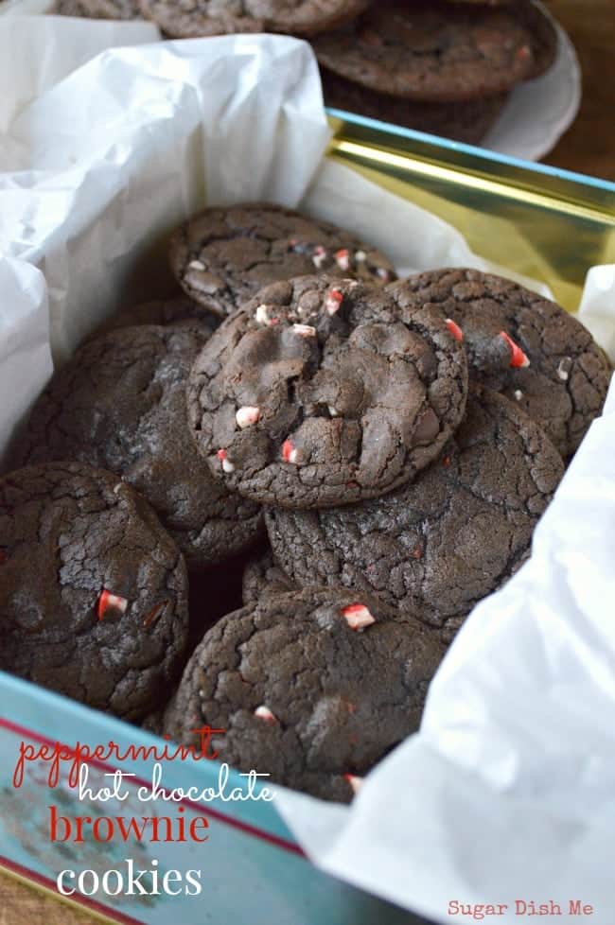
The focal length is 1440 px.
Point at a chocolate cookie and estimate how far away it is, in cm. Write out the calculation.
Location: (433, 520)
Edge pixels: (297, 583), (558, 458)
Apparent size = sqrt((558 - 297)^2 + (583 - 458)^2) = 289 px
True size ≈ 7.2 cm
Depth = focal length * true size / apparent size = 1440 * 7.2 / 289 = 35.9 cm
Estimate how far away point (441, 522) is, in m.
0.358
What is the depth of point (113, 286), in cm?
42.7
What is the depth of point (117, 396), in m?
0.388
